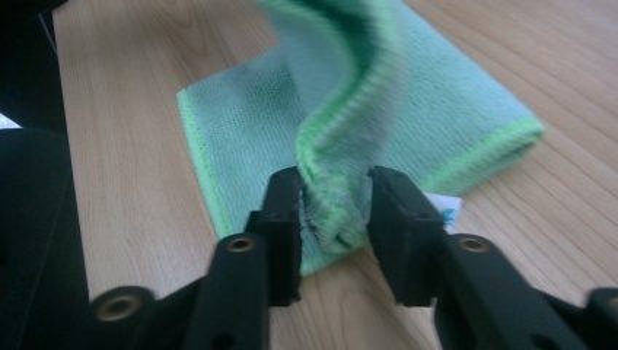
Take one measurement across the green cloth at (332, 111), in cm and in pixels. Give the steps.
Actual size ≈ 14.0 cm
Edge pixels: (200, 183), (453, 47)
Size in the image = √((453 − 200)² + (183 − 47)²) = 287 px
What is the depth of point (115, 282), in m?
0.141
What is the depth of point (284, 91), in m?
0.172
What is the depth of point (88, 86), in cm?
21.9
